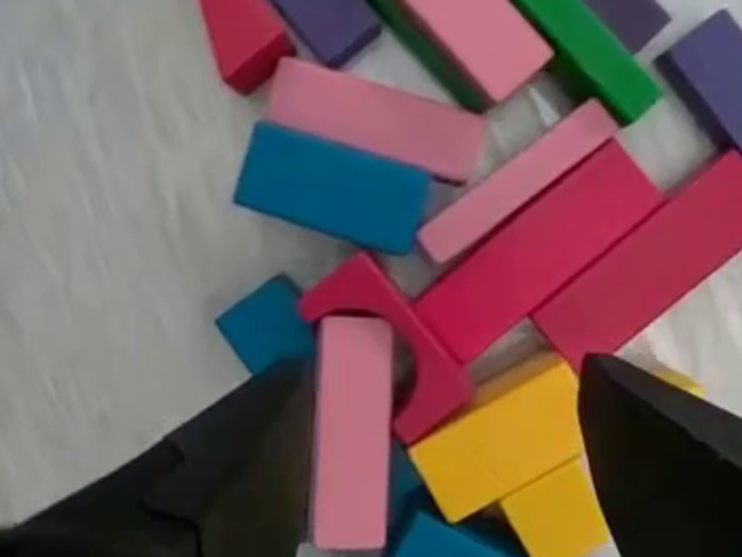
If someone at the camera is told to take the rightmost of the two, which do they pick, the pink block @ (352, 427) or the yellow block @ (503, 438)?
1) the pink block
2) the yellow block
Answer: 2
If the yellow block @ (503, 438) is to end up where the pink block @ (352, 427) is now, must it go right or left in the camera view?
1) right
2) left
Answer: 2
